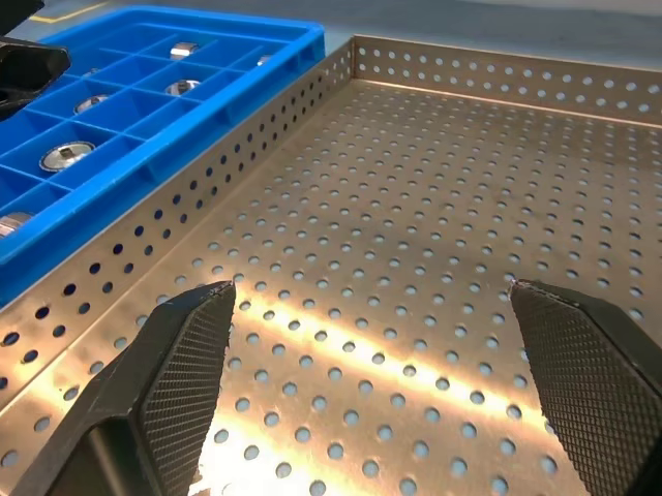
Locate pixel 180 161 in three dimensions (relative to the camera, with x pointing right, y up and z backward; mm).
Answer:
(-105, 62, -296)

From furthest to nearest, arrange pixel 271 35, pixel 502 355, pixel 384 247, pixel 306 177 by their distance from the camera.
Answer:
pixel 271 35 > pixel 306 177 > pixel 384 247 > pixel 502 355

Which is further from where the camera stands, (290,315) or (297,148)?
(297,148)

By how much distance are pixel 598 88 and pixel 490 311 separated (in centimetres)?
25.1

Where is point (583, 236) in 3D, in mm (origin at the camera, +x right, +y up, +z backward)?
(163, 7, -256)

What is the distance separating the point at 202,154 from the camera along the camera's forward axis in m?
0.270

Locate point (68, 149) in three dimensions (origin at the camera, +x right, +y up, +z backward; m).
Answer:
(-0.213, 0.081, -0.335)

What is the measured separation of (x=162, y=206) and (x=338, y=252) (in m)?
0.112

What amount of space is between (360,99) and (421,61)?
0.068 meters

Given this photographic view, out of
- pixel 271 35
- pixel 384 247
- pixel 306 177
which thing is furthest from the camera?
pixel 271 35

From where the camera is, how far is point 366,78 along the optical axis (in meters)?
0.429

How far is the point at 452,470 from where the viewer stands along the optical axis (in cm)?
16.8

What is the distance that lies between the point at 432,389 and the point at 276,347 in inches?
3.22

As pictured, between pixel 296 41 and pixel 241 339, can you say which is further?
pixel 296 41

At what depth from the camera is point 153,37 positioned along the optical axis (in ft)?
1.611

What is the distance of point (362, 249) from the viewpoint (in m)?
0.262

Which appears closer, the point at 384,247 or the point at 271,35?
the point at 384,247

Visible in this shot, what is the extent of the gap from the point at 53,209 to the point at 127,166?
0.166 feet

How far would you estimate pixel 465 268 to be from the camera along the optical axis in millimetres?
245

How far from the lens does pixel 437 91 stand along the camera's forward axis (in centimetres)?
40.6

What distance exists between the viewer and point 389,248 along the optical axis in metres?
0.261

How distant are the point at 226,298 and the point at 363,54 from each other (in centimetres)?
38.2

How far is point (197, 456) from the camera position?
0.077 meters
